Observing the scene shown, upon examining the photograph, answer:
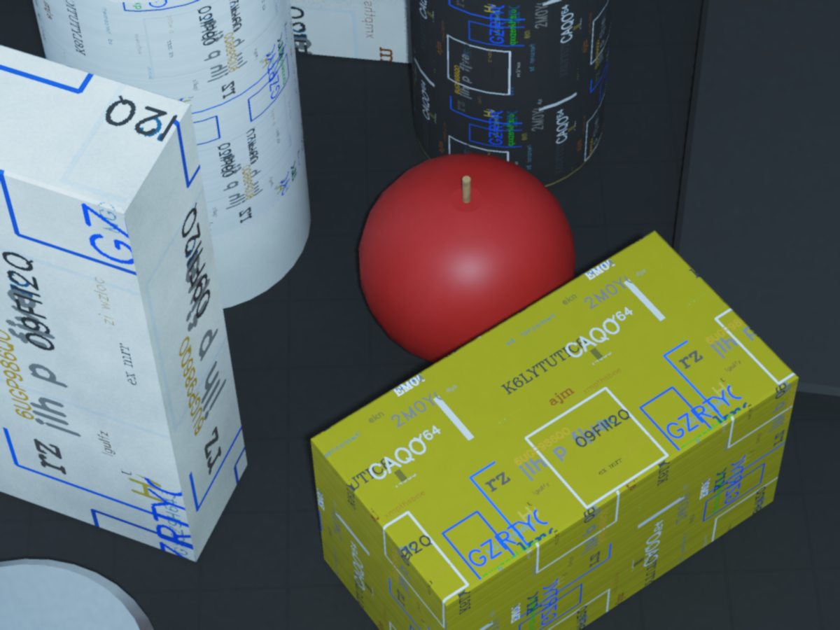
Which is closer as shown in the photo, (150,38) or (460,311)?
(150,38)

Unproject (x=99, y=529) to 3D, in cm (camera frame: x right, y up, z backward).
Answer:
(-10.0, -6.7, -71.2)

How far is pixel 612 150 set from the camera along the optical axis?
0.795 meters

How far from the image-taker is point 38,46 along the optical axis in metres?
0.828

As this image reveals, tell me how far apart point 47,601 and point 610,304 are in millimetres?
184

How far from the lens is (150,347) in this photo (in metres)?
0.608

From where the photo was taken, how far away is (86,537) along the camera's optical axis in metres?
0.711

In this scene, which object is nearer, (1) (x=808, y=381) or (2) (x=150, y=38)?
(2) (x=150, y=38)

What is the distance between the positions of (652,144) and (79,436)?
0.789 ft

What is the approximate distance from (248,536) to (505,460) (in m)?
0.107

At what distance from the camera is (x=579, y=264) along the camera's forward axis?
0.767m

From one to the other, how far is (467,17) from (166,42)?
0.354 feet

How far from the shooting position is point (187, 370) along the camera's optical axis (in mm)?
641

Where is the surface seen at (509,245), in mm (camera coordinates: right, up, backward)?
(27, 21, -699)

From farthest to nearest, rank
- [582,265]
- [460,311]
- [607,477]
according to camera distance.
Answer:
1. [582,265]
2. [460,311]
3. [607,477]

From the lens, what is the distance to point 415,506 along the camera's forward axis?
2.075 ft

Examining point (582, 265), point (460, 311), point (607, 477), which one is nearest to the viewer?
point (607, 477)

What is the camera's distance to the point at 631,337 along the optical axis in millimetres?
663

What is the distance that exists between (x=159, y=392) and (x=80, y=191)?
82mm

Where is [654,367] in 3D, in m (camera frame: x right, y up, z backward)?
(0.067, -0.015, -0.657)

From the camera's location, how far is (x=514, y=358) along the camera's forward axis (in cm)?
66.0

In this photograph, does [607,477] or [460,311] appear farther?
[460,311]

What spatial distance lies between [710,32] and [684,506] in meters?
0.210
